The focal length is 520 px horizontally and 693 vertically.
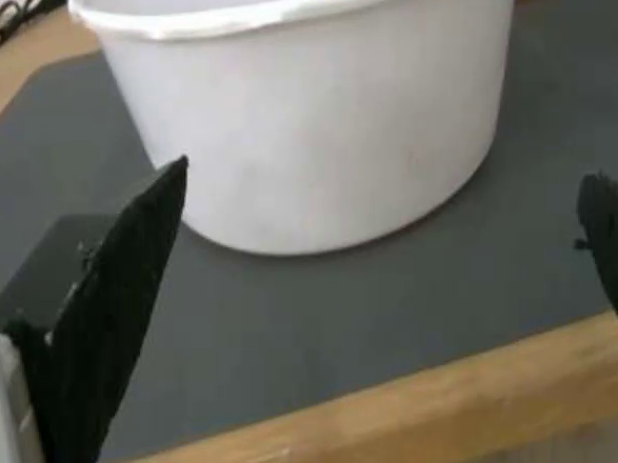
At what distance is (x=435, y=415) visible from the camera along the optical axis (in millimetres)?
167

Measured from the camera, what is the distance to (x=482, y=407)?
167 millimetres

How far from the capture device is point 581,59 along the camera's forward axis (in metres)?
0.301

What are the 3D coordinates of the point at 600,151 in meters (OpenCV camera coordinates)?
(0.140, -0.029, 0.235)

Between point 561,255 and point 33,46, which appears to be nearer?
point 561,255

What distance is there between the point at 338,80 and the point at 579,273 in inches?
4.18

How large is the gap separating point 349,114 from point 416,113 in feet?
0.091

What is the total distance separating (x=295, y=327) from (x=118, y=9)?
0.162 metres

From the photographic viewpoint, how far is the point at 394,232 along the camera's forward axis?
8.89 inches

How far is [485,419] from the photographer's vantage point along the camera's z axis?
0.168m

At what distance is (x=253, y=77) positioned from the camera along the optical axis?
17.3cm

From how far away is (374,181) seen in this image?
202 millimetres

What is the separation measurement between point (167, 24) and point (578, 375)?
0.160m

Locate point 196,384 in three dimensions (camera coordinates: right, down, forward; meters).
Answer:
(-0.040, 0.041, 0.190)

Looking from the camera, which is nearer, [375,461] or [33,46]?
[375,461]

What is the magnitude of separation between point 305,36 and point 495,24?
0.281ft

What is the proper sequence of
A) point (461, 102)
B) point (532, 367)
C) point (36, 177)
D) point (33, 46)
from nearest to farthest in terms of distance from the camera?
point (532, 367)
point (461, 102)
point (36, 177)
point (33, 46)

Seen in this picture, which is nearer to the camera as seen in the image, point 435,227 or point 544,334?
point 544,334

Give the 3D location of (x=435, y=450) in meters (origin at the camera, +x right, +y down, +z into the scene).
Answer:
(0.042, 0.054, 0.170)

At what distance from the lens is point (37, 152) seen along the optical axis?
1.166 ft

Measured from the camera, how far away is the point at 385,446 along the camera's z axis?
0.168 metres

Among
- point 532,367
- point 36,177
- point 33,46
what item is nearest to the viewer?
point 532,367

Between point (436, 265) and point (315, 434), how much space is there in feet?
0.240
